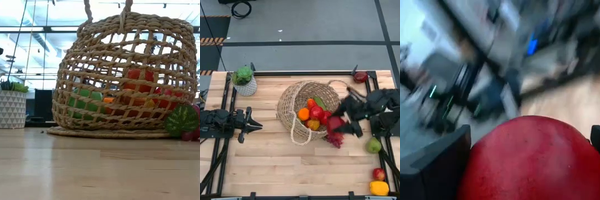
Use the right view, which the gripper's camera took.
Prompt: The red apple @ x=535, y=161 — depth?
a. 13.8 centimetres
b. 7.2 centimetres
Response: b. 7.2 centimetres

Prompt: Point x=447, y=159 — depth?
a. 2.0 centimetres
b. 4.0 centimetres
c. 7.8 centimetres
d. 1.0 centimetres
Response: c. 7.8 centimetres

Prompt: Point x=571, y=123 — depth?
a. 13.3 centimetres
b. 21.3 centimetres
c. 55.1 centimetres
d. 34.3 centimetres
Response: c. 55.1 centimetres

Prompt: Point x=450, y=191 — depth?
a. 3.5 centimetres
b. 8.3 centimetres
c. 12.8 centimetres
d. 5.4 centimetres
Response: b. 8.3 centimetres

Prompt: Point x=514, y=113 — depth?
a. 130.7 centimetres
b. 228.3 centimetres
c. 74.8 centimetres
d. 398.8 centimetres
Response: c. 74.8 centimetres

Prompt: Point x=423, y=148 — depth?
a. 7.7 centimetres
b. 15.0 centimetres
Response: a. 7.7 centimetres

